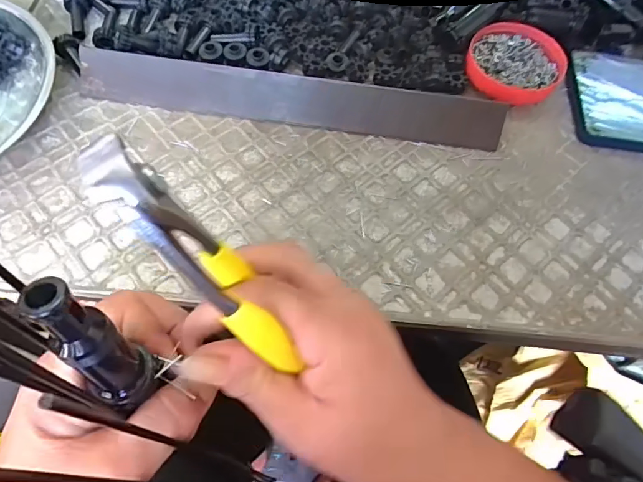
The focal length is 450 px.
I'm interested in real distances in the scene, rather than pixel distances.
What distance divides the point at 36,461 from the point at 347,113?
11.11 inches

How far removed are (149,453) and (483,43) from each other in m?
0.392

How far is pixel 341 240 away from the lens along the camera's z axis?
0.303 m

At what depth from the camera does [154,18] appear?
38.1 centimetres

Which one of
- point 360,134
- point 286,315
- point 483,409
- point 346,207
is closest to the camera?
point 286,315

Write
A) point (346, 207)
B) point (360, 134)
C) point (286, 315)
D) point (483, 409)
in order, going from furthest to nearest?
point (483, 409), point (360, 134), point (346, 207), point (286, 315)

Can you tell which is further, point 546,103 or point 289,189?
point 546,103

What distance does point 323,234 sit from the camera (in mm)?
304

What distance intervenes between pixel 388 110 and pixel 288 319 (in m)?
0.226

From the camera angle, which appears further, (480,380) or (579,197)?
(480,380)

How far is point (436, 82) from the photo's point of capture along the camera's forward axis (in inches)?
14.17

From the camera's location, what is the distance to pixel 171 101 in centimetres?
34.6

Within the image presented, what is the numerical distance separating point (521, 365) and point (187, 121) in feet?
2.494

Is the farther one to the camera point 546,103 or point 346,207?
point 546,103

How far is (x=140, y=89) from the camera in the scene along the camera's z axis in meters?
0.345

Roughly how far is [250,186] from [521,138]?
0.719 feet

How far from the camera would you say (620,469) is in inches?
8.20

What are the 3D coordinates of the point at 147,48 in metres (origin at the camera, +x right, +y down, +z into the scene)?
(-0.135, -0.150, 0.348)

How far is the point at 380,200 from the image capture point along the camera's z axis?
0.320 metres

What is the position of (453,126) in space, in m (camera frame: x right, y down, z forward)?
(0.102, -0.088, 0.346)

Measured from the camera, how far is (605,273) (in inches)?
12.08

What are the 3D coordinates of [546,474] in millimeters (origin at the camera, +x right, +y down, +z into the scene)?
(104, 108, 207)

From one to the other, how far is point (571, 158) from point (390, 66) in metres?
0.161
